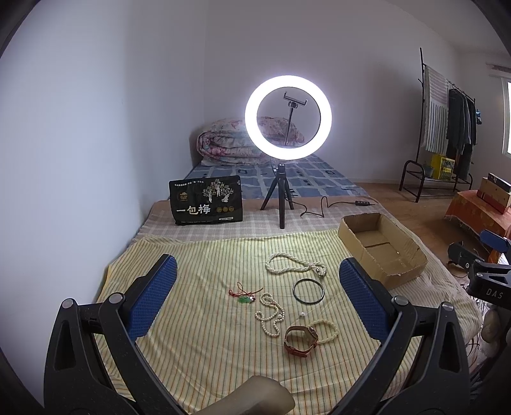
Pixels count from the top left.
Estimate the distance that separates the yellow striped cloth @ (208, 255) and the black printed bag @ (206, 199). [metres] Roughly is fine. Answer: 0.20 metres
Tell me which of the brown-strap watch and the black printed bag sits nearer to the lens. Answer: The brown-strap watch
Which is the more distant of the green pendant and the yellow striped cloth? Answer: The yellow striped cloth
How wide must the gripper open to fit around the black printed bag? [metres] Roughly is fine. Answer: 0.15 metres
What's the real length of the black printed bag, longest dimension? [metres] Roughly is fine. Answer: 0.23 metres
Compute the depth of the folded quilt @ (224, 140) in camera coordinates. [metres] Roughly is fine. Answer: 1.25 metres
